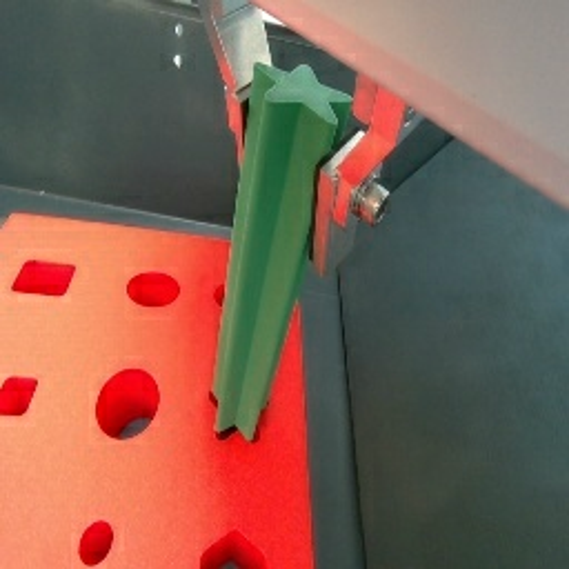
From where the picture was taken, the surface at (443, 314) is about 26.6 cm away.
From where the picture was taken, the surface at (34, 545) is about 16.6 cm away.
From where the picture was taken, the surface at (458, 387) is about 23.5 cm away.
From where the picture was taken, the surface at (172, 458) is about 19.7 cm away.
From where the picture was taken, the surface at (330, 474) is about 25.8 cm away.
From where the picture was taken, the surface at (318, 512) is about 24.3 cm away.
